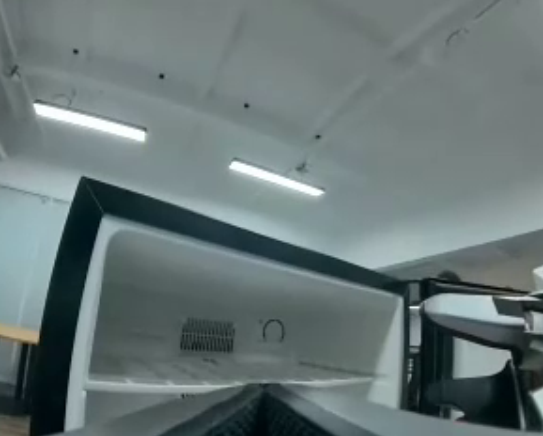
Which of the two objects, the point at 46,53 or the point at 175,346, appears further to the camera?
the point at 46,53

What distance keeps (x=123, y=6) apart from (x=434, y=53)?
297.2 centimetres

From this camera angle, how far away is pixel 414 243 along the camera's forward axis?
12.409 feet

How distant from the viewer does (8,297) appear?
2.750m

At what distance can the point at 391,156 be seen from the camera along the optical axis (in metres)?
4.257

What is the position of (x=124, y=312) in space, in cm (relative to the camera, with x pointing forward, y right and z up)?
(34.6, -20.1, -12.6)

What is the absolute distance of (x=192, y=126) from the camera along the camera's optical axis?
13.438 feet

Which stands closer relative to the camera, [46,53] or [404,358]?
[404,358]

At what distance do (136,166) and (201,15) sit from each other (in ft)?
8.358

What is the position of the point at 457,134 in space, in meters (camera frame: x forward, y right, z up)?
(3.463, 2.530, 1.199)

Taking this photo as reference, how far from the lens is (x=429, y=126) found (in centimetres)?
353.0

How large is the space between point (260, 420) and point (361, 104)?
3920 mm

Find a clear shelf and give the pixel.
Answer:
(217,373)

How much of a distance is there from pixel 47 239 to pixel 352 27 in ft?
14.746

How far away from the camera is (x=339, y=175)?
16.041 ft

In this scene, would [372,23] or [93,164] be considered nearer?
[372,23]

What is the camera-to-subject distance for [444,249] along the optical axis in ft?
10.855

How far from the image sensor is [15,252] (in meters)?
2.986
